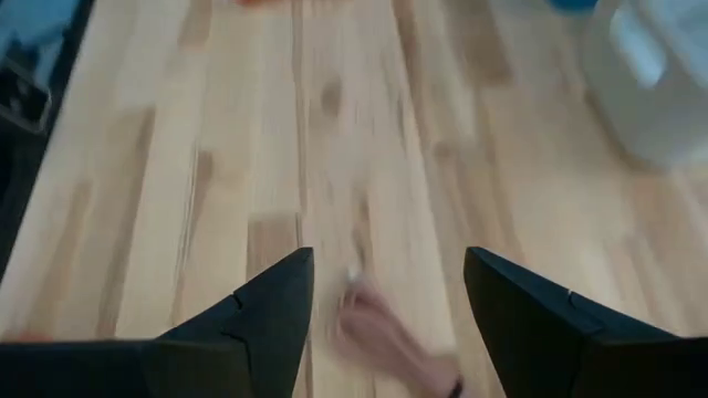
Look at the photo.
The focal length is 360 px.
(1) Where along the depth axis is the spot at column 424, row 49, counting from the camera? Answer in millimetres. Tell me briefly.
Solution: 313mm from the camera.
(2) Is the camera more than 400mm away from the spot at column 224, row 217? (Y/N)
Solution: N.
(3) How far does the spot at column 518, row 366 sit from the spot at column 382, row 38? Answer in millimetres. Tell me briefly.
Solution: ~306mm
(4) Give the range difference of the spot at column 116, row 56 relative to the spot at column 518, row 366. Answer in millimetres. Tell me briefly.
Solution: That's about 268mm.
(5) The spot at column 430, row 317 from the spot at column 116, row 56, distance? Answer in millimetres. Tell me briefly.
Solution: It's about 373mm.
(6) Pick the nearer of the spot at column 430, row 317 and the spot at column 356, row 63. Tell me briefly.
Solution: Pretty sure it's the spot at column 430, row 317.
